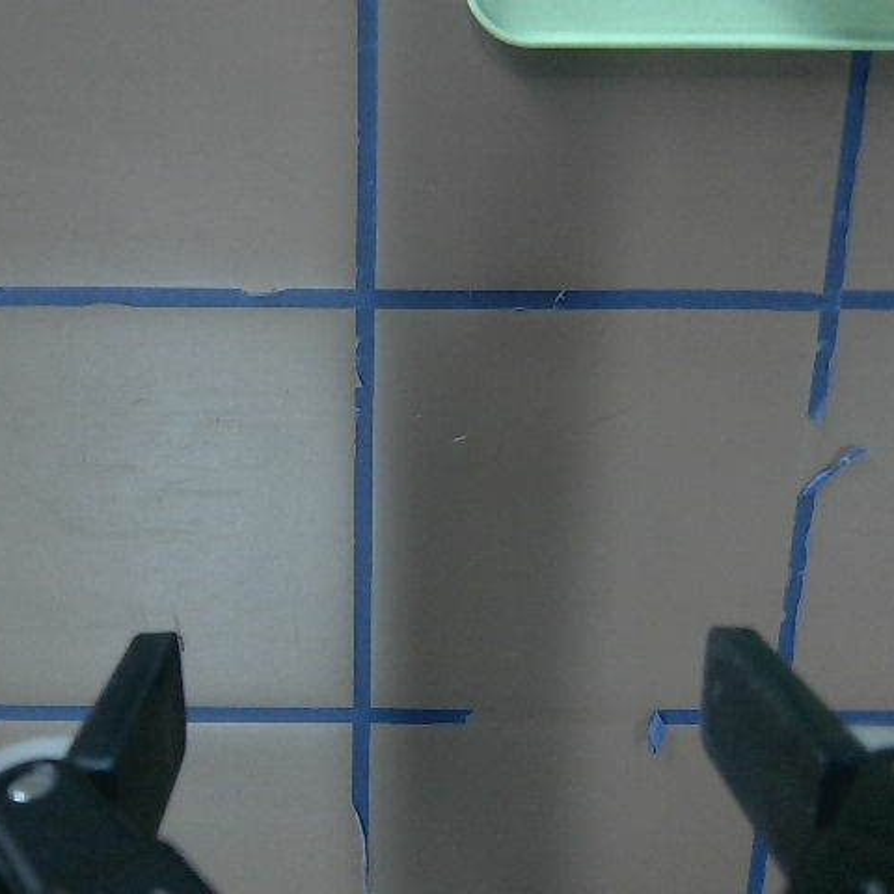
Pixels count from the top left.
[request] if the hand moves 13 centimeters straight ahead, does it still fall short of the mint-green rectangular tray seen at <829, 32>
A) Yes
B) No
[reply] A) Yes
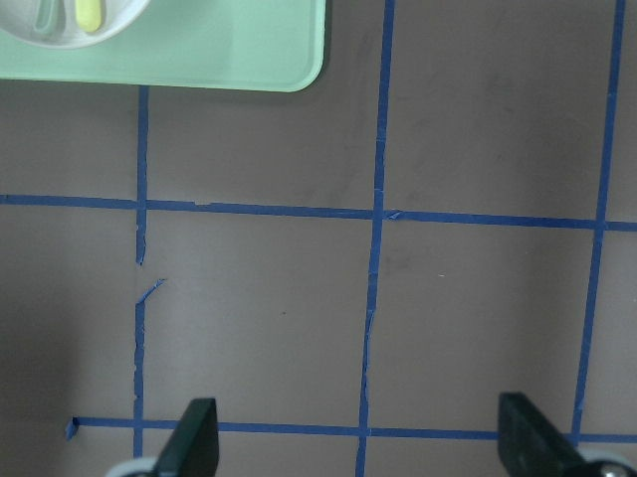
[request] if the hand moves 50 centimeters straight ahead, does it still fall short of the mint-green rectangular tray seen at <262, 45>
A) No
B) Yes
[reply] A) No
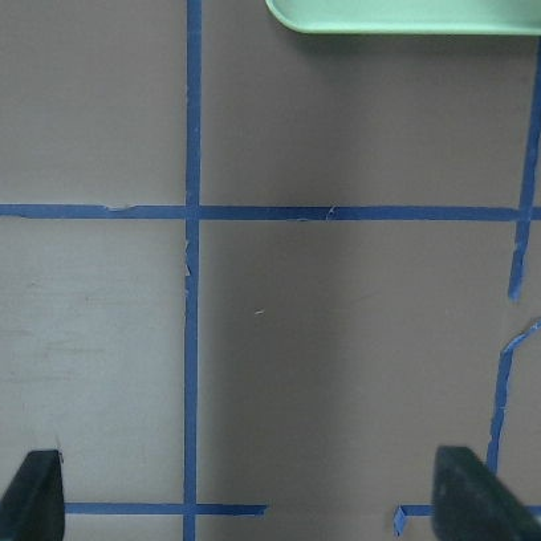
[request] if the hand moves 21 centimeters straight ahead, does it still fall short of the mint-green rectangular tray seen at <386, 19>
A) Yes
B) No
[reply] A) Yes
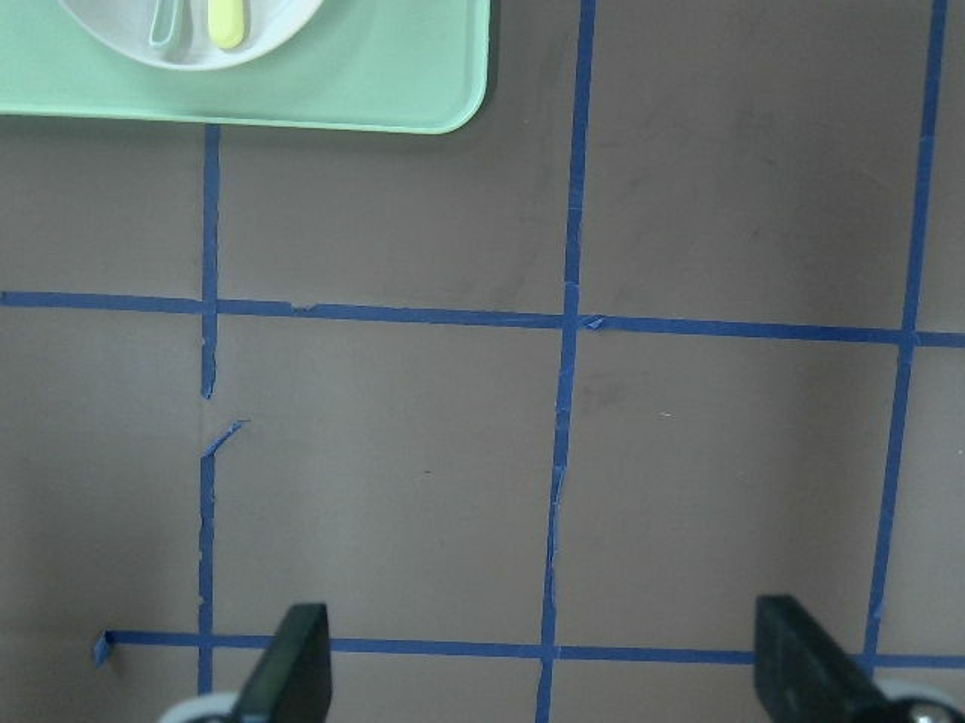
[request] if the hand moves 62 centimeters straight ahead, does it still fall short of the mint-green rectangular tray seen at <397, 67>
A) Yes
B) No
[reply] B) No
